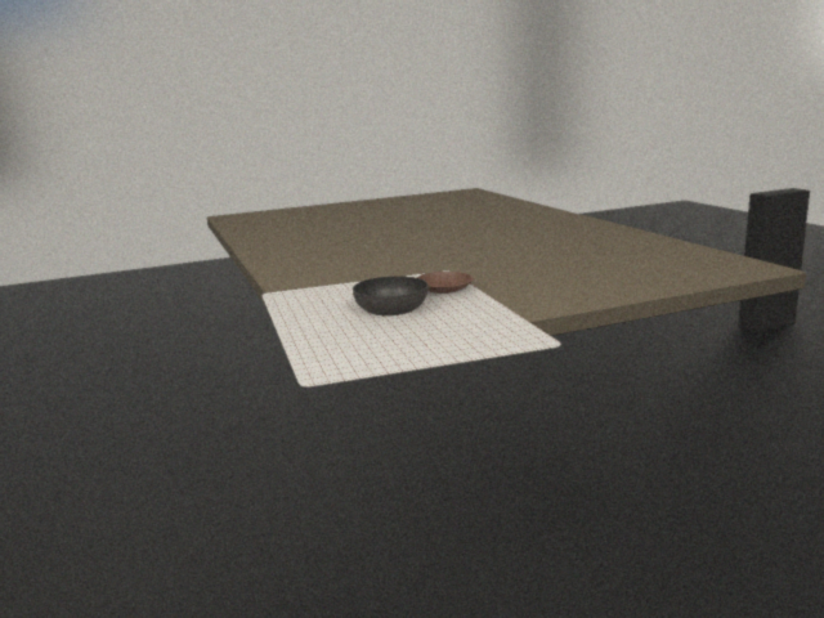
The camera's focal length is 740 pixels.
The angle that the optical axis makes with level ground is 17°.
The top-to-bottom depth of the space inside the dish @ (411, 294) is 0.03m.
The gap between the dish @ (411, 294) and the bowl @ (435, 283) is 0.02m.
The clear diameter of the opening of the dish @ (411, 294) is 0.11m.
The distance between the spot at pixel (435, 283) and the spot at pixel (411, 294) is 0.16m.
